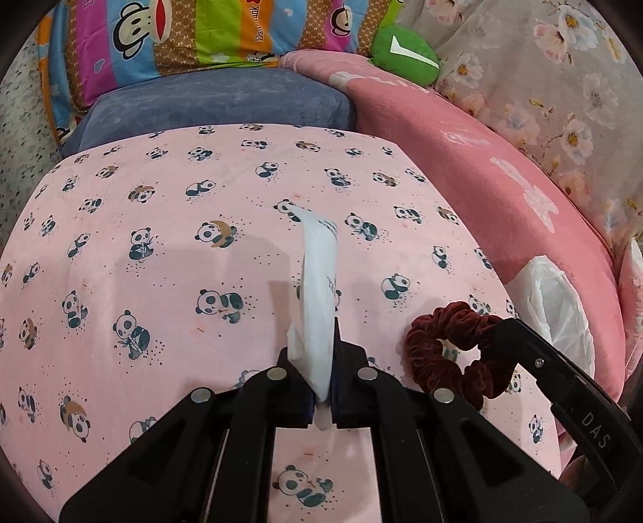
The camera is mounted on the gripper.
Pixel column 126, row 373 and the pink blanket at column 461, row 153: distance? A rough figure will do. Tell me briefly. About 59 centimeters, straight-line.
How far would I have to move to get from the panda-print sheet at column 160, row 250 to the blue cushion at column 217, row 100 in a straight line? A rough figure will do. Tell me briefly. 42 centimeters
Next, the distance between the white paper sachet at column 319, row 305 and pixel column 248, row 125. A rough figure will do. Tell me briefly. I'd say 36 centimeters.
